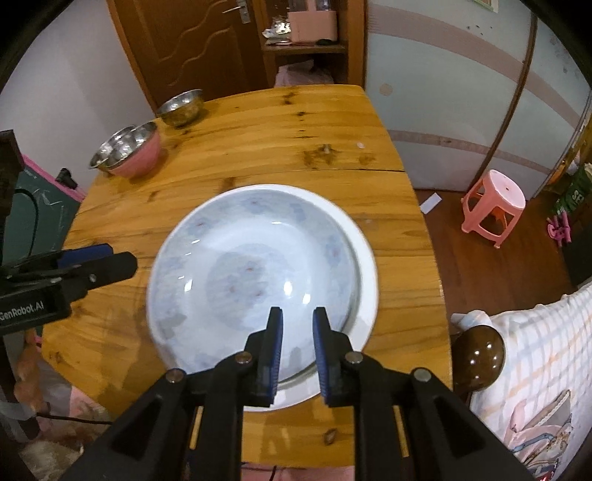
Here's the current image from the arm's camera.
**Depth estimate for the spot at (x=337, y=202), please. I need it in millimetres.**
Roughly 250 mm.

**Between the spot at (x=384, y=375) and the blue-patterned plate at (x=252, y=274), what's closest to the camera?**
I'd say the spot at (x=384, y=375).

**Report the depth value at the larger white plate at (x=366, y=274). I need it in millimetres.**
Close to 189 mm.

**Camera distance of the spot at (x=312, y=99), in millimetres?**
Roughly 382 mm from the viewpoint.

